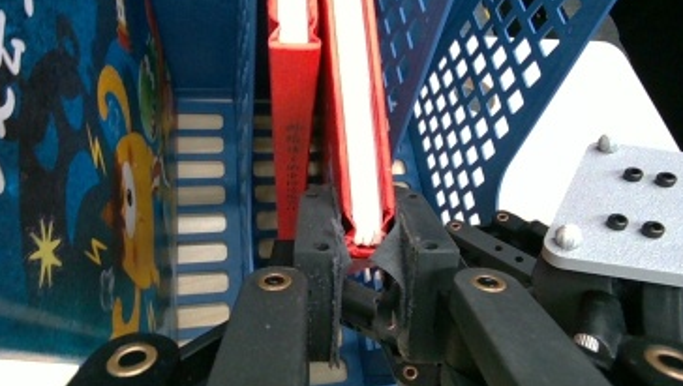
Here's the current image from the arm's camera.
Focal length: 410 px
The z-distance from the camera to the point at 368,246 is 93 millimetres.
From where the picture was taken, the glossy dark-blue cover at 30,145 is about 102 millimetres away.
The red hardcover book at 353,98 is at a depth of 97 millimetres.
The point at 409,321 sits 84 millimetres from the camera.
